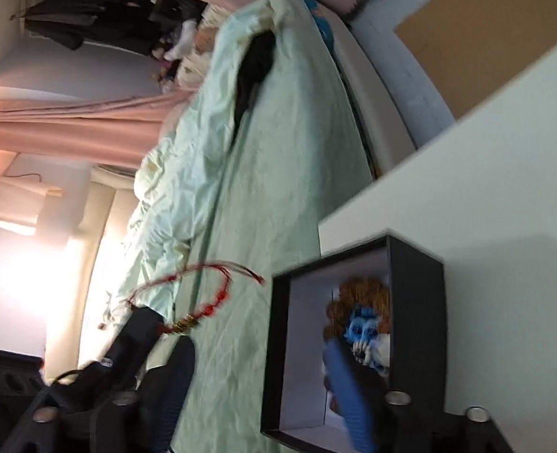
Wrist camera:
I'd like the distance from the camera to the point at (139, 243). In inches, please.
43.9in

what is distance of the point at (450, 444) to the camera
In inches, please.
2.1in

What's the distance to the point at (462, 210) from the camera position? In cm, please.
15.0cm

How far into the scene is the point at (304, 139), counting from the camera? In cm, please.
37.5cm

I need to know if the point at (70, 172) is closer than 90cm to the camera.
No

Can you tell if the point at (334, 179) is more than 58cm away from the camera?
No

